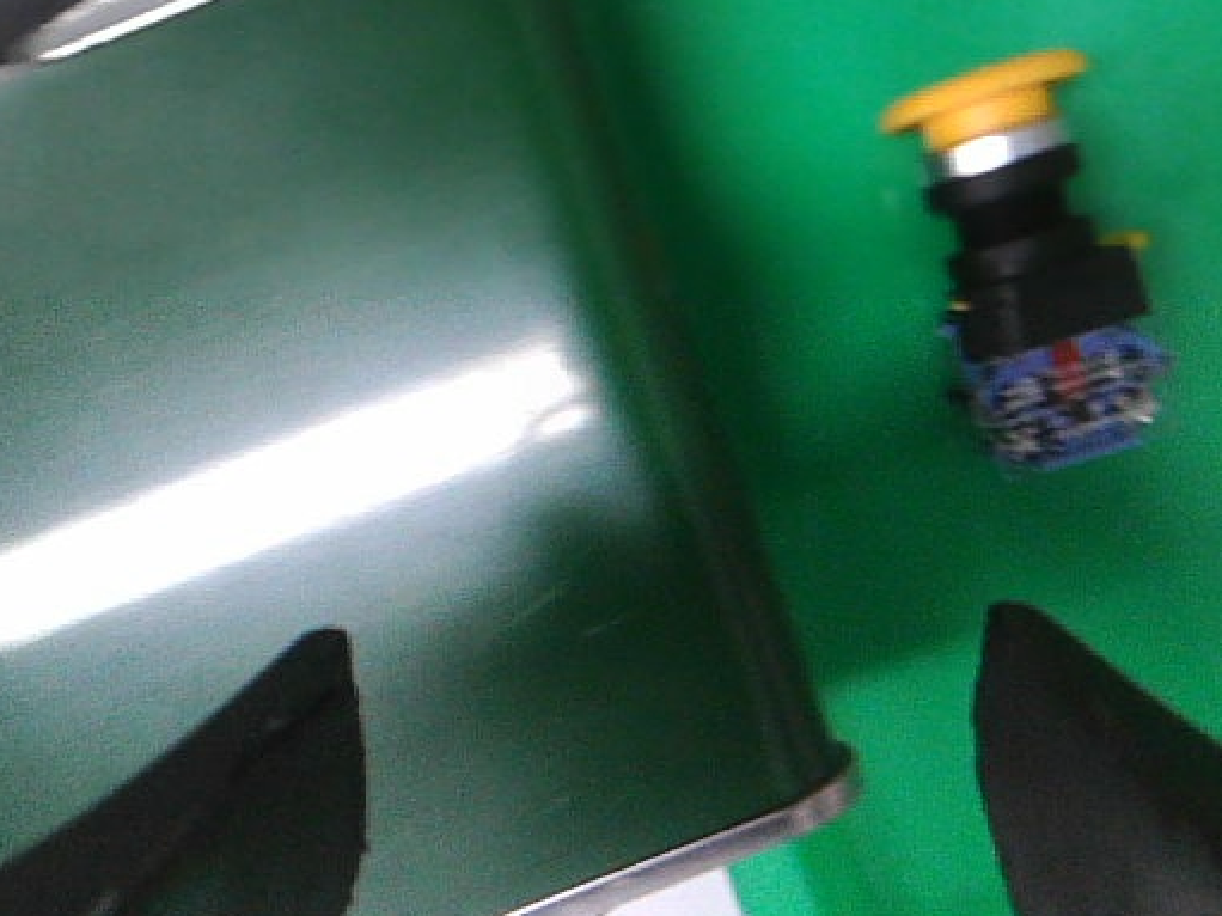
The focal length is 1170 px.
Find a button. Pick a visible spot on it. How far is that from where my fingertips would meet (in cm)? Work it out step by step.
Where the fingertips would meet: at (687, 709), depth ≈ 11.7 cm
Button: at (1029, 259), depth ≈ 22.0 cm
Ahead = object depth - fingertip depth = 22.0 - 11.7 = 10.3 cm
Right of the fingertips ≈ 6.6 cm
Down from the fingertips ≈ -5.5 cm
Total distance = sqrt(ahead^2 + right^2 + down^2) = sqrt(10.3^2 + 6.6^2 + (-5.5)^2) = 13.4 cm
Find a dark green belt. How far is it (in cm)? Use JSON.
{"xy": [283, 391], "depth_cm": 18.7}
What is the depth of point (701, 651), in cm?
18.6
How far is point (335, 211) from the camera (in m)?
0.187
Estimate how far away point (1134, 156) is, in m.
0.251
